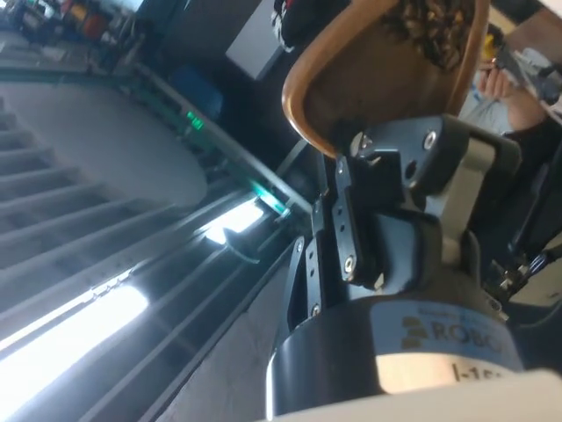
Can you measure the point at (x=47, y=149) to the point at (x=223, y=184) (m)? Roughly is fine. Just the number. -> 1.7
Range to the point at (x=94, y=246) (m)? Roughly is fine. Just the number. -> 3.0
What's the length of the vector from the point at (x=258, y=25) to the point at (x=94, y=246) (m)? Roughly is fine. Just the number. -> 2.6
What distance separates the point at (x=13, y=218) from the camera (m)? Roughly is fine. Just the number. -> 2.8
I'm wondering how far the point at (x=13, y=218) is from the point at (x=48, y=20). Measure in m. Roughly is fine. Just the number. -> 1.8
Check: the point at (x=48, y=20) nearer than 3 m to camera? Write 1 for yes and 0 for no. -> 0
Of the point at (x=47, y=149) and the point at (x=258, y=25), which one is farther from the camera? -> point at (x=258, y=25)
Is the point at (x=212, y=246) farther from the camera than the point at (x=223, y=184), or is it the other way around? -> point at (x=223, y=184)
